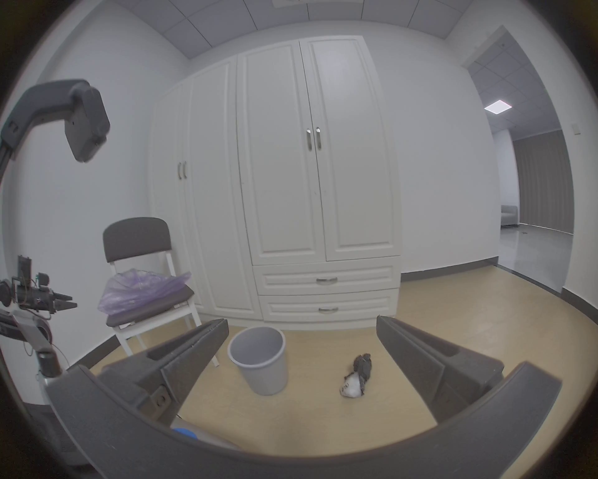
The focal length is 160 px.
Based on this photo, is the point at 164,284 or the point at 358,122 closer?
the point at 164,284

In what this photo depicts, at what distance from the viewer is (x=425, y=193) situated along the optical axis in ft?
3.744

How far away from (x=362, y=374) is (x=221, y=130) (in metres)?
1.344

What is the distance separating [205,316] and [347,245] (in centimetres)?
109.5

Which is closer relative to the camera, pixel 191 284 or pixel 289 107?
pixel 289 107

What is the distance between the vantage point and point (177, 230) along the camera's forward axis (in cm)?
89.4

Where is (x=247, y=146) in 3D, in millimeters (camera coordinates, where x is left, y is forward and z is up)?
(268, 738, 483)

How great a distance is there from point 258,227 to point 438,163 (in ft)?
5.186

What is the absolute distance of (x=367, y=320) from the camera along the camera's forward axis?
2.766ft

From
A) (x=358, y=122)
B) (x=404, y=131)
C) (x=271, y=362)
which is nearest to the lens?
(x=271, y=362)

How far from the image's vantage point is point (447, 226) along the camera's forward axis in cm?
115.8

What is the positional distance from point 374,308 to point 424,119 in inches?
64.65

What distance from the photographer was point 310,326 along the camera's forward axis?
0.899 metres

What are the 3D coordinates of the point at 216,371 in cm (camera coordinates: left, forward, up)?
(41.2, 61.4, -65.7)

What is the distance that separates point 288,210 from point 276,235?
0.470 feet

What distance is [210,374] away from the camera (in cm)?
58.8

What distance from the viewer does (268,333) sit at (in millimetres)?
645

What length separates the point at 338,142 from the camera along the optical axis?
68.1 centimetres

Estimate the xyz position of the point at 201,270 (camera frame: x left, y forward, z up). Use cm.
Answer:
(62.6, 92.3, -19.2)

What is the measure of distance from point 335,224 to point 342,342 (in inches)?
25.33

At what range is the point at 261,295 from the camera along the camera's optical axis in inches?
35.20

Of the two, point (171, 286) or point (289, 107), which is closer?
point (171, 286)

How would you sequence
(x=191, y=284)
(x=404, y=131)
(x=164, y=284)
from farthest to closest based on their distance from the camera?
(x=404, y=131) → (x=191, y=284) → (x=164, y=284)
